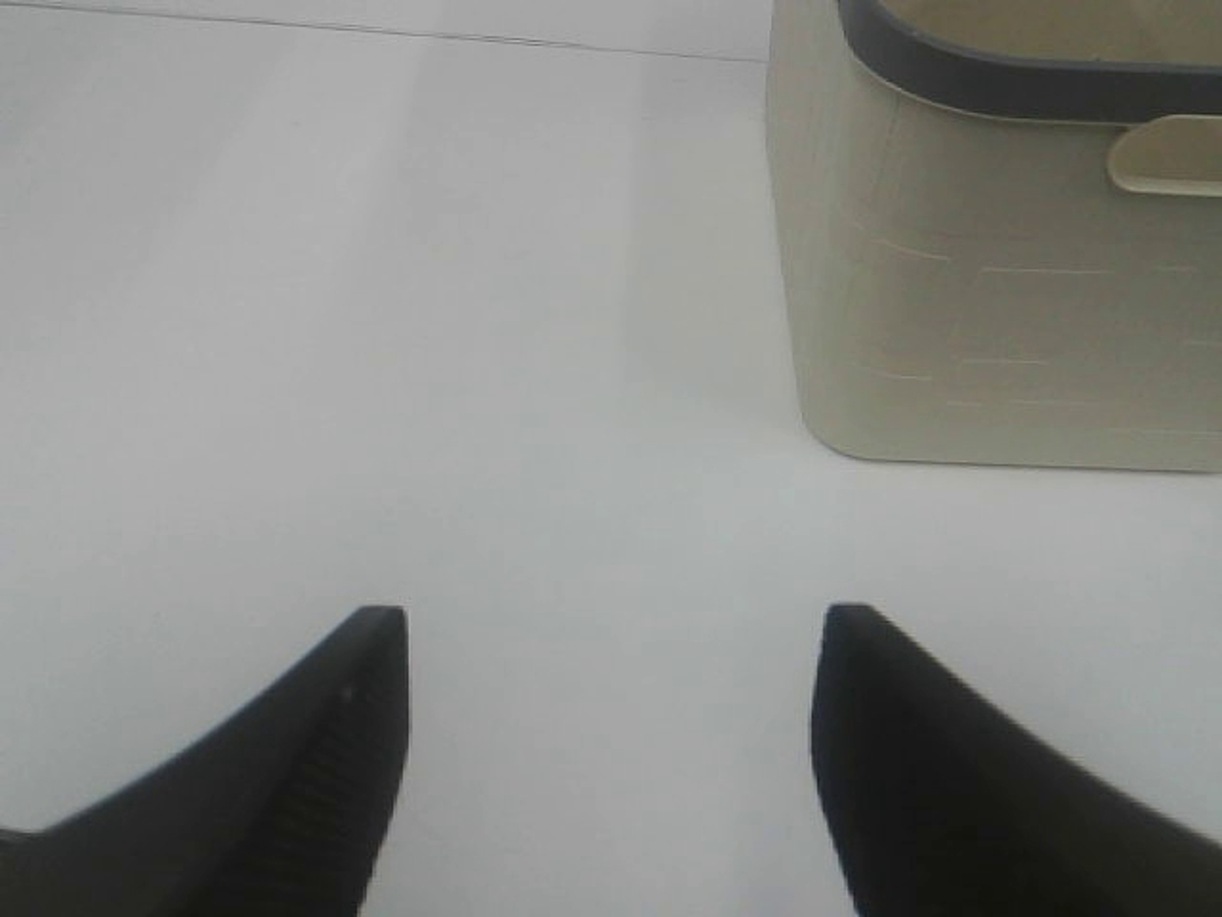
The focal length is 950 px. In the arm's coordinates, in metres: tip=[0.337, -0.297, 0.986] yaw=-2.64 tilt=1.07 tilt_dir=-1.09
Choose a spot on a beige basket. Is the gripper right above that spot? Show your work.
Beige basket: at (991, 285)
Where the gripper would land: below the picture
Error right in the picture ≈ 0.154 m
Error up in the picture ≈ 0.220 m
Picture right, in the arm's axes = (cos(yaw), sin(yaw)) = (cos(-2.64), sin(-2.64)) = (-0.877, -0.481)
Picture up, in the arm's axes = (-sin(yaw), cos(yaw)) = (0.481, -0.877)
Move = error right × picture right + error up × picture up = 0.154 × (-0.877, -0.481) + 0.220 × (0.481, -0.877) = (-0.029, -0.267) m
Target = tip + move = (0.337, -0.297) + (-0.029, -0.267) = (0.308, -0.564) m
Length of the move = √((-0.029)² + (-0.267)²) = 0.269 m
Lined up (within 0.02 m)? 0.269 ≥ 0.02, so no
